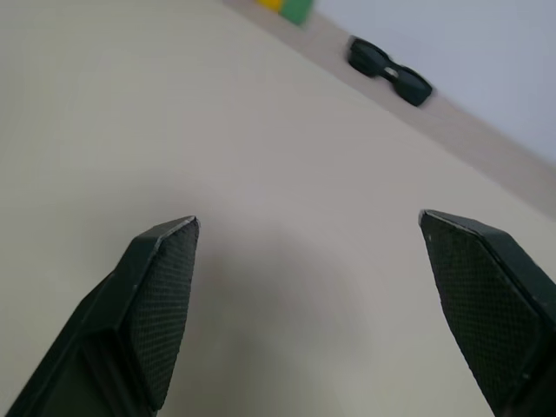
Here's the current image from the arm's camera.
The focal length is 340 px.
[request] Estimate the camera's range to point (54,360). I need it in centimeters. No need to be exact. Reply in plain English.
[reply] Along the camera's viewing axis, point (54,360) is 5 cm out.
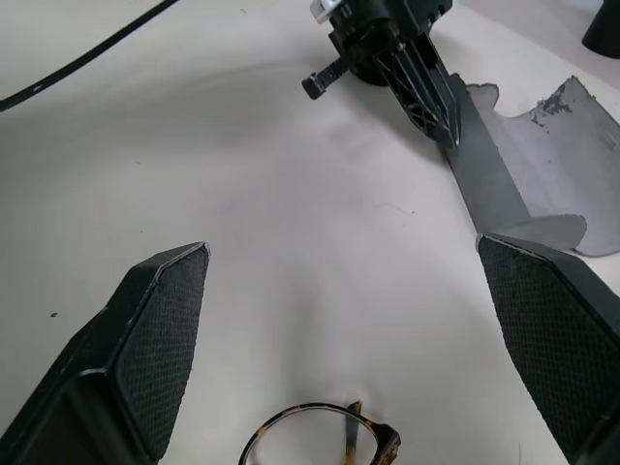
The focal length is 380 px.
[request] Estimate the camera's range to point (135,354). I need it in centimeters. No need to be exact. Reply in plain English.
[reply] Along the camera's viewing axis, point (135,354) is 6 cm out.
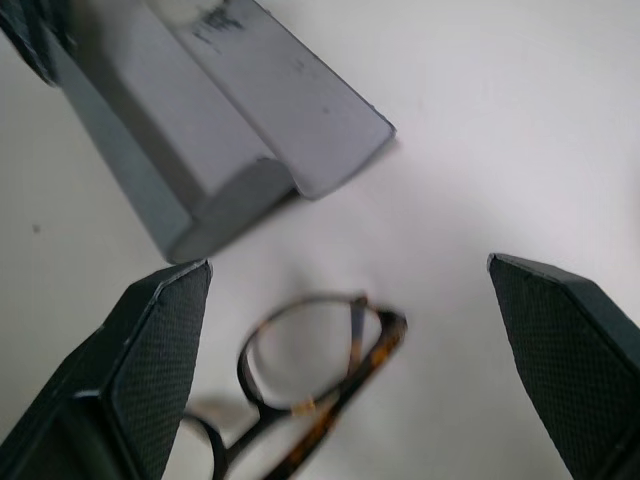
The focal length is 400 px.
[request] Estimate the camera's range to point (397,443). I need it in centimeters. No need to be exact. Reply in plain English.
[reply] Along the camera's viewing axis, point (397,443) is 12 cm out.
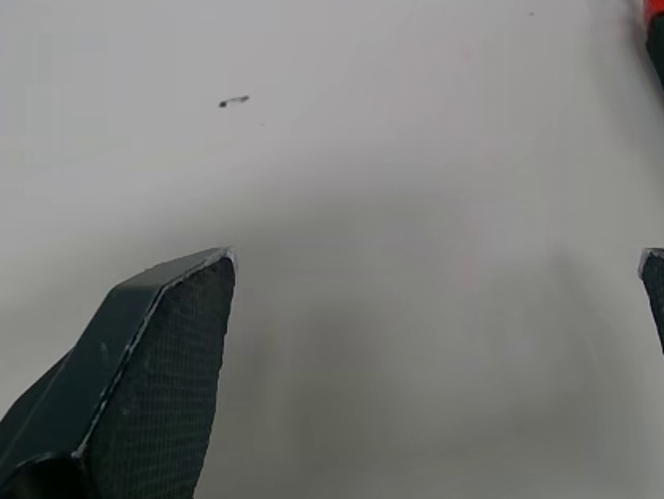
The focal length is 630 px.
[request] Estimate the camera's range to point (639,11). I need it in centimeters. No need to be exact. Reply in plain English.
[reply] Along the camera's viewing axis, point (639,11) is 17 cm out.
